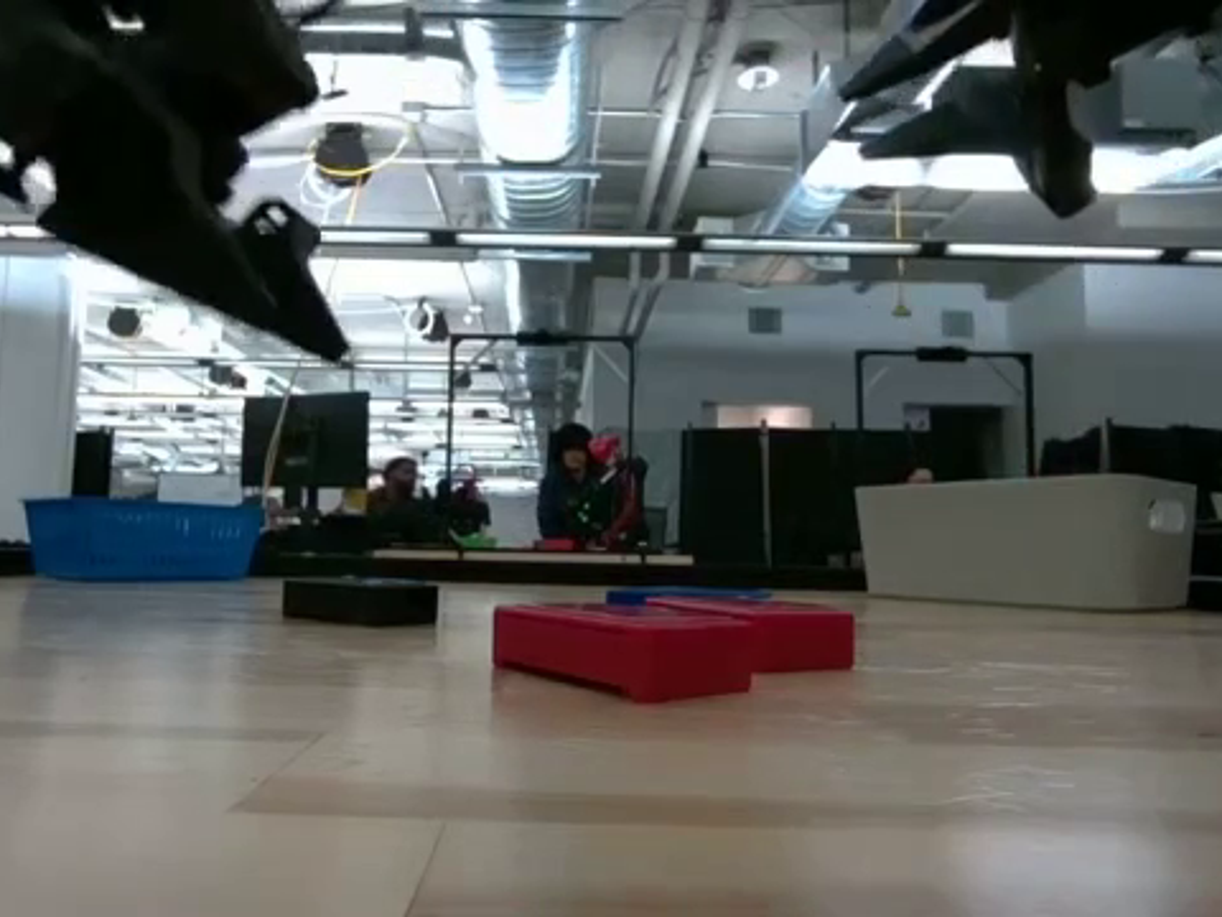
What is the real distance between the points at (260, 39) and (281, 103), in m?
0.043
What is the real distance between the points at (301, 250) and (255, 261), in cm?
2.1
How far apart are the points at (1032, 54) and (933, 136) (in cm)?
5.4
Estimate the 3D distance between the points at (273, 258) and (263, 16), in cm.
9.8
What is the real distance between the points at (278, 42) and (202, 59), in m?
0.030
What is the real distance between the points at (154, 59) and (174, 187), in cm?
6.9
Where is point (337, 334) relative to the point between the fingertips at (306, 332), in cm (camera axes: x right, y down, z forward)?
0.4, -0.4, 3.1
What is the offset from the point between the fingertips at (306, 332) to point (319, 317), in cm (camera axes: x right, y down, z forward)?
-0.4, -1.2, 3.4
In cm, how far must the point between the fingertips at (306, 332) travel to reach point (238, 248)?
4.4
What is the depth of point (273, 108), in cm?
35.8
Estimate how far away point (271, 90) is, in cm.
34.7
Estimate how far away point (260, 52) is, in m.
0.325
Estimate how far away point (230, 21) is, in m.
0.317
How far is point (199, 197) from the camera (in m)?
0.292
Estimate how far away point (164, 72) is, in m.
0.320
